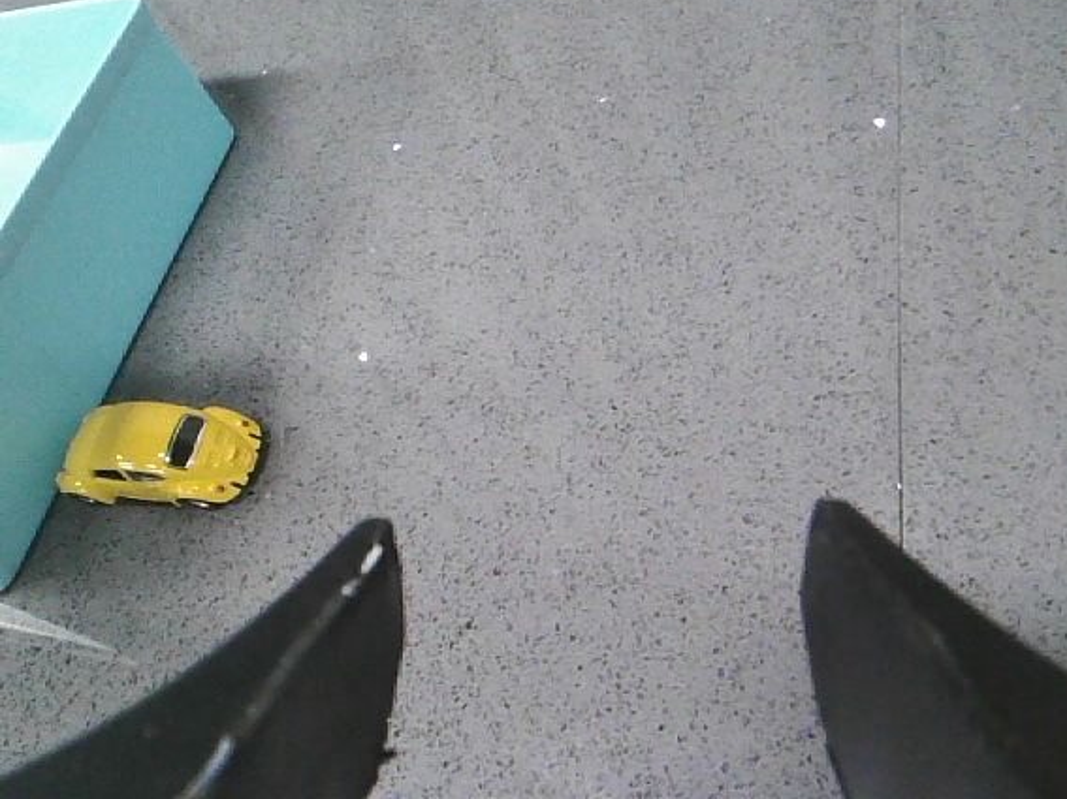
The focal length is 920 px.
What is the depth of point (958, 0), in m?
0.468
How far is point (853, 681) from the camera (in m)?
0.096
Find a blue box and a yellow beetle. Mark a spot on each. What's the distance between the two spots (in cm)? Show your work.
Blue box: at (115, 140), depth ≈ 49.2 cm
Yellow beetle: at (157, 452), depth ≈ 42.3 cm
Difference across the image ≈ 16.4 cm
Depth difference = 49.2 - 42.3 = 6.9 cm
Distance = √(difference across the image² + depth difference²) = √(16.4² + 6.9²) = 17.8 cm
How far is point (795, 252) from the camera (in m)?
0.419
